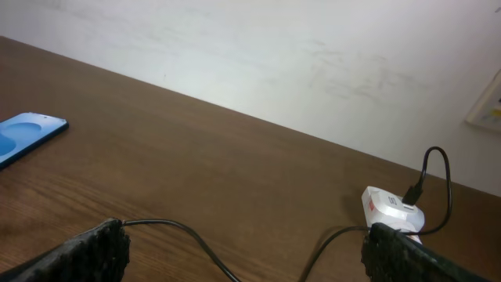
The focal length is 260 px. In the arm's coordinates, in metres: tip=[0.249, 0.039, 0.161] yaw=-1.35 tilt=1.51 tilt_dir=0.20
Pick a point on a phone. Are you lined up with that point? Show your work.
Phone: pixel (32, 128)
Where the gripper would land if lowered vertically: below the image
Offset right in the image ≈ -0.299 m
Offset up in the image ≈ 0.276 m
Image right, in the arm's axes = (cos(yaw), sin(yaw)) = (cos(-1.35), sin(-1.35)) = (0.219, -0.976)
Image up, in the arm's axes = (-sin(yaw), cos(yaw)) = (0.976, 0.219)
Move = offset right × image right + offset up × image up = -0.299 × (0.219, -0.976) + 0.276 × (0.976, 0.219) = (0.204, 0.352) m
Goal = tip + move = (0.249, 0.039) + (0.204, 0.352) = (0.453, 0.391) m
Distance to move = √(0.204² + 0.352²) = 0.407 m
Lined up (within 0.02 m)? 0.407 ≥ 0.02, so no
